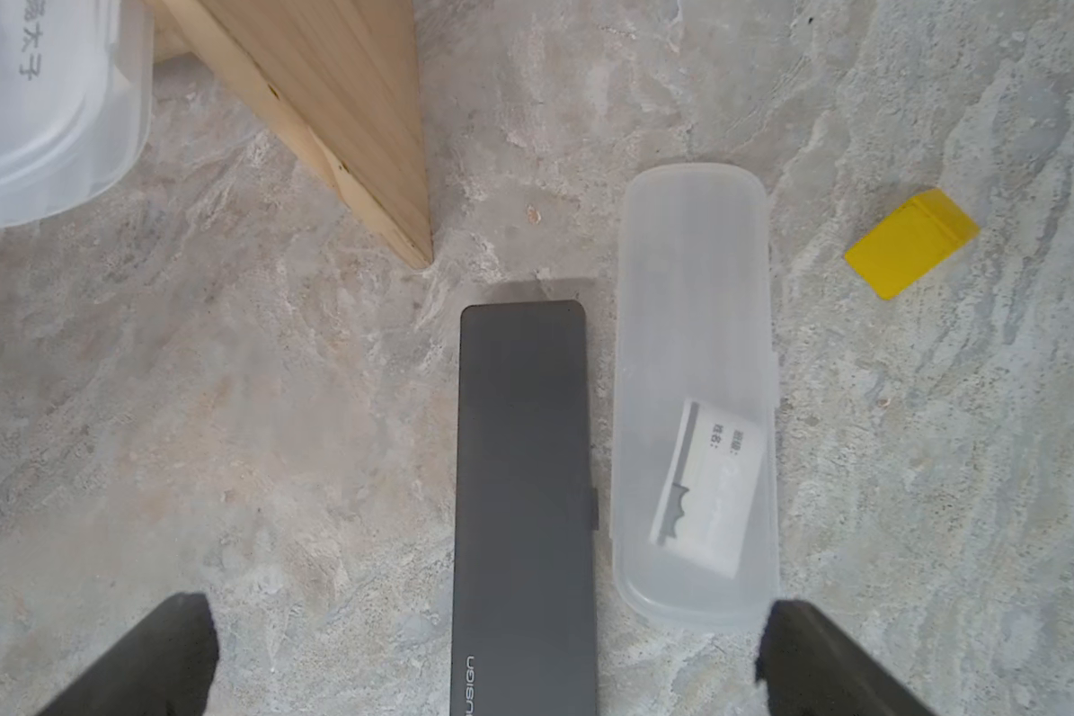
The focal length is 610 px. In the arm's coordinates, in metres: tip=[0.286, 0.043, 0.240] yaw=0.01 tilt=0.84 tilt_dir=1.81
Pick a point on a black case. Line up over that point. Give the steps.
Black case: pixel (525, 705)
Spot straight below the gripper: (598, 554)
Offset right in the image ≈ -0.038 m
Offset up in the image ≈ -0.063 m
Image right, in the arm's axes = (cos(yaw), sin(yaw)) = (cos(0.01), sin(0.01)) = (1.000, 0.010)
Image up, in the arm's axes = (-sin(yaw), cos(yaw)) = (-0.010, 1.000)
Move = offset right × image right + offset up × image up = -0.038 × (1.000, 0.010) + (-0.063) × (-0.010, 1.000) = (-0.037, -0.063) m
Target = tip + move = (0.286, 0.043) + (-0.037, -0.063) = (0.249, -0.020) m
Length of the move = √((-0.037)² + (-0.063)²) = 0.073 m
Lined up before moving (within 0.02 m)? 0.073 ≥ 0.02, so no
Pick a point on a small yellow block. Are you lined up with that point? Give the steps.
Small yellow block: pixel (927, 229)
Spot straight below the gripper: (598, 554)
Offset right in the image ≈ 0.165 m
Offset up in the image ≈ 0.136 m
Image right, in the arm's axes = (cos(yaw), sin(yaw)) = (cos(0.01), sin(0.01)) = (1.000, 0.010)
Image up, in the arm's axes = (-sin(yaw), cos(yaw)) = (-0.010, 1.000)
Move = offset right × image right + offset up × image up = 0.165 × (1.000, 0.010) + 0.136 × (-0.010, 1.000) = (0.164, 0.138) m
Target = tip + move = (0.286, 0.043) + (0.164, 0.138) = (0.450, 0.181) m
Length of the move = √(0.164² + 0.138²) = 0.214 m
Lined up (within 0.02 m)? 0.214 ≥ 0.02, so no
